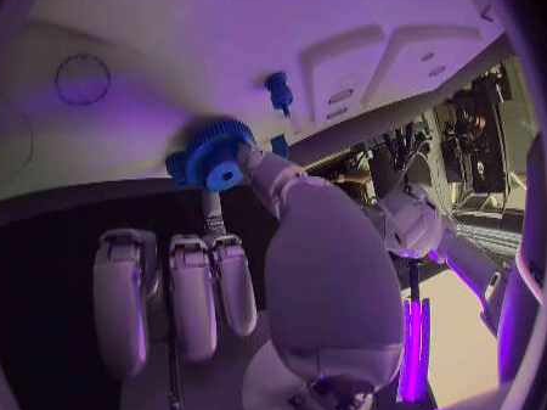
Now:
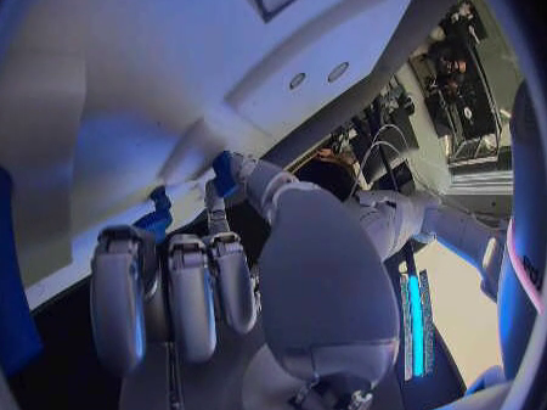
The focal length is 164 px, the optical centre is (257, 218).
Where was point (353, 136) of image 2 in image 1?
[370, 157]
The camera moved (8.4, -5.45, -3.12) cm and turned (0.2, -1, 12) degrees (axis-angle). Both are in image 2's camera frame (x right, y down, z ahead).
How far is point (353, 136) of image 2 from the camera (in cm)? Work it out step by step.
Same point in image 1: (370, 157)
Lens distortion: too large to triangulate
Depth by eye ≈ 115.8 cm
